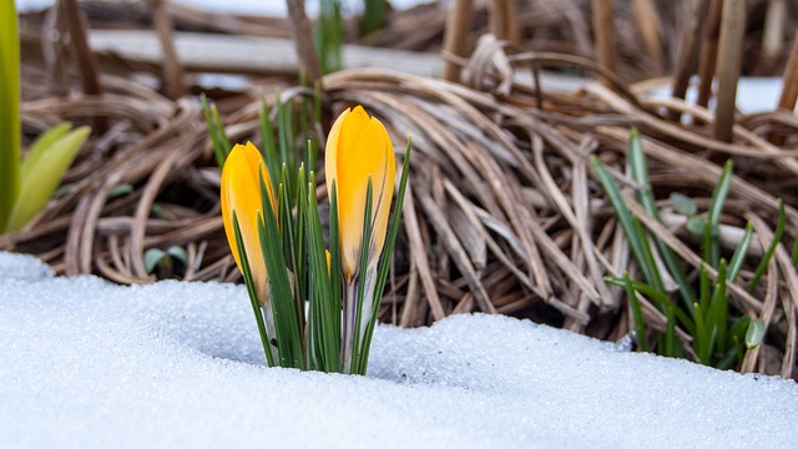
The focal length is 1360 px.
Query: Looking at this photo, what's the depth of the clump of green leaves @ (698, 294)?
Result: 51.8 centimetres
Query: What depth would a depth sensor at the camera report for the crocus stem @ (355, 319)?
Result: 40.9 centimetres
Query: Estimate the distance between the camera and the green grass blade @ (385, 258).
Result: 41.0 centimetres
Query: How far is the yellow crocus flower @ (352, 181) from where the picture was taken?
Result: 38.8 centimetres
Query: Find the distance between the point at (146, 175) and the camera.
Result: 59.9 centimetres
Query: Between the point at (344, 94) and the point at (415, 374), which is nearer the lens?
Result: the point at (415, 374)
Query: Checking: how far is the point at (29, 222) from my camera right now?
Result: 56.9 centimetres
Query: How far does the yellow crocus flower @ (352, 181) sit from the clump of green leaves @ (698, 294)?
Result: 18.6 centimetres
